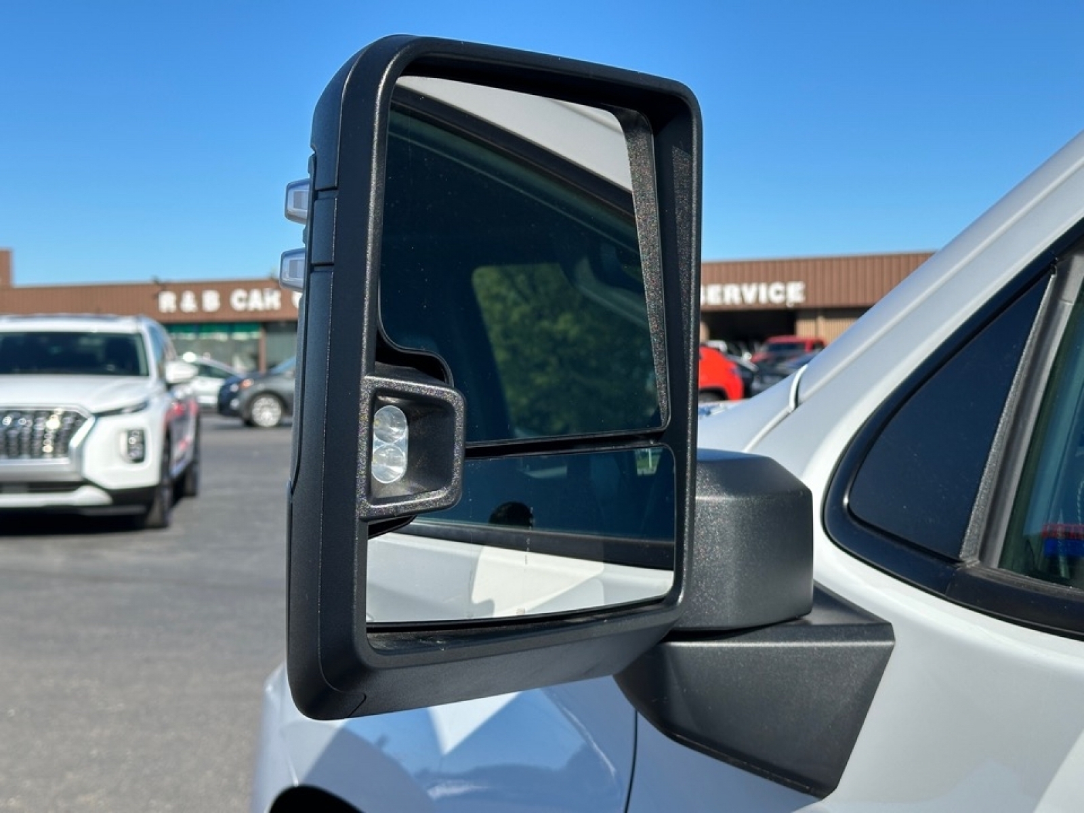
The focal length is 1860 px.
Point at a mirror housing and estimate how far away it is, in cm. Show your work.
Location: (358, 379)
Edge pixels: (395, 709), (520, 53)
Size in pixels = sqrt((520 - 395)^2 + (709 - 53)^2) = 668 px
Physical size: about 33.2 cm
Depth = focal length * physical size / size in pixels = 1860 * 33.2 / 668 = 92.4 cm
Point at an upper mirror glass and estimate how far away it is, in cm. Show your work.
Location: (517, 263)
Edge pixels: (446, 80), (579, 431)
Size in pixels = sqrt((579 - 446)^2 + (431 - 80)^2) = 375 px
Physical size: about 22.0 cm
Depth = focal length * physical size / size in pixels = 1860 * 22.0 / 375 = 109.1 cm
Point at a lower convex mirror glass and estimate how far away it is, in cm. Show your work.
Location: (534, 540)
Edge pixels: (368, 583), (673, 503)
Size in pixels = sqrt((673 - 368)^2 + (583 - 503)^2) = 315 px
Physical size: about 18.0 cm
Depth = focal length * physical size / size in pixels = 1860 * 18.0 / 315 = 106.3 cm
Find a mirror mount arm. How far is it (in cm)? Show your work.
Location: (760, 639)
Edge pixels: (731, 453), (786, 785)
Size in pixels = sqrt((786 - 731)^2 + (785 - 453)^2) = 337 px
Physical size: about 19.9 cm
Depth = focal length * physical size / size in pixels = 1860 * 19.9 / 337 = 109.8 cm
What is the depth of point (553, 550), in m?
1.08
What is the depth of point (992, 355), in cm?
111.8
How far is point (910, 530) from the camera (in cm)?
113.4
